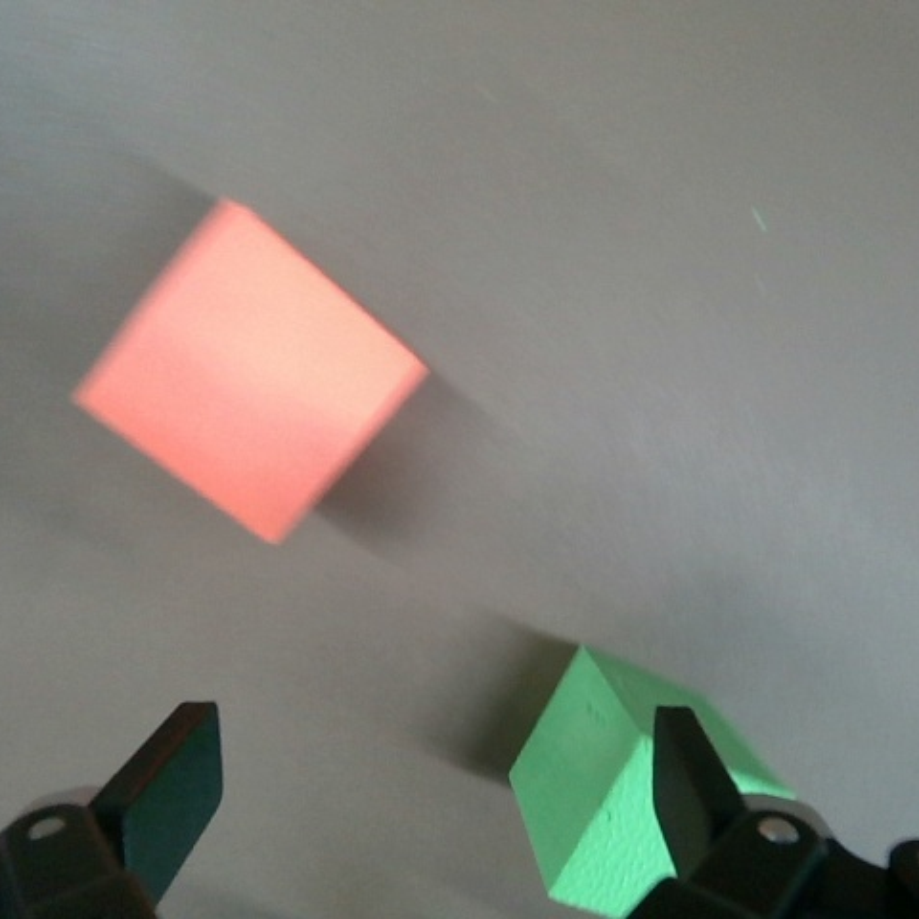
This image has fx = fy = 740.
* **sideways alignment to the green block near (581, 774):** Right by 4.1 cm
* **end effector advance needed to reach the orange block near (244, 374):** 2.3 cm
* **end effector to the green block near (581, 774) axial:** 6.8 cm
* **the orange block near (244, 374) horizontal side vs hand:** Left
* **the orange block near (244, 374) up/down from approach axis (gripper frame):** Up by 8.3 cm
